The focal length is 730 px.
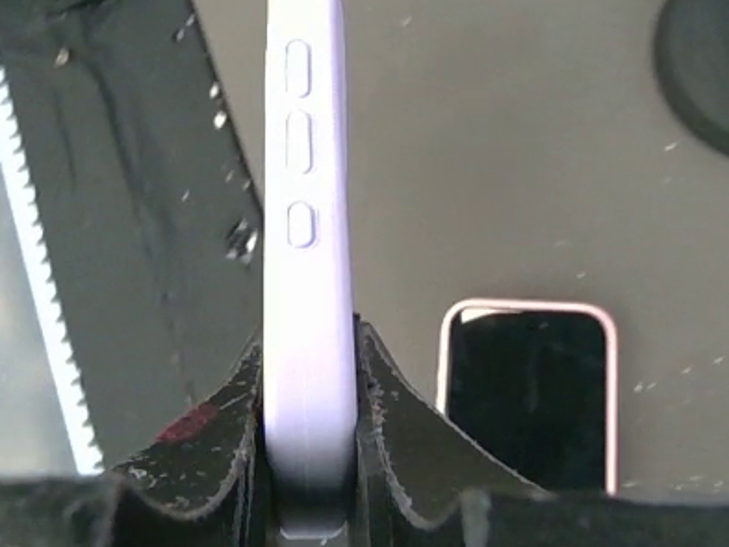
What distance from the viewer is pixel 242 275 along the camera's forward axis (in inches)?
14.20

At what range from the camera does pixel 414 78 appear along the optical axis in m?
0.362

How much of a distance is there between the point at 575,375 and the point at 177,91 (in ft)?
0.804

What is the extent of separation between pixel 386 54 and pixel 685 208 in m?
0.161

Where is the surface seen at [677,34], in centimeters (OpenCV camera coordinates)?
(14.3, -11.0, 33.1)

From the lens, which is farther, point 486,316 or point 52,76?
point 52,76

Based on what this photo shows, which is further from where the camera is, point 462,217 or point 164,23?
point 164,23

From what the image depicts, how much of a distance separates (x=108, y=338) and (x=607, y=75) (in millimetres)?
277

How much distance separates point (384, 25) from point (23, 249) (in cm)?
22.4

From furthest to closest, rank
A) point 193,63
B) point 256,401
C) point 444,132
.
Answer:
point 193,63 → point 444,132 → point 256,401

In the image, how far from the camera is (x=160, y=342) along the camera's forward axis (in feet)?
1.181

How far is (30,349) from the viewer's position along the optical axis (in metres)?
0.371

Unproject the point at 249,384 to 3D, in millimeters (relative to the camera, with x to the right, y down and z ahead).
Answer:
(-17, 16, 107)

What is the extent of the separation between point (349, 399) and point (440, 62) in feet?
0.974

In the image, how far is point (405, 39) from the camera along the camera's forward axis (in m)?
0.366

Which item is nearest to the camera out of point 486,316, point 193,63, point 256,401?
point 256,401

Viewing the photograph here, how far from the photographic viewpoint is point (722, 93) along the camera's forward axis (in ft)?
1.058

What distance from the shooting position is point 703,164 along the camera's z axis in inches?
13.18

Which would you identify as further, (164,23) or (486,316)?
(164,23)

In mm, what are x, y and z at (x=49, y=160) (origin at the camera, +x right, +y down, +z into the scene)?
(-170, -61, 383)

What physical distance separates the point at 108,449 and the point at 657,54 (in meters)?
0.324

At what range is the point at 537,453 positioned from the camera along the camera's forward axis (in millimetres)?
321

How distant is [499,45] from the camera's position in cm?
35.7
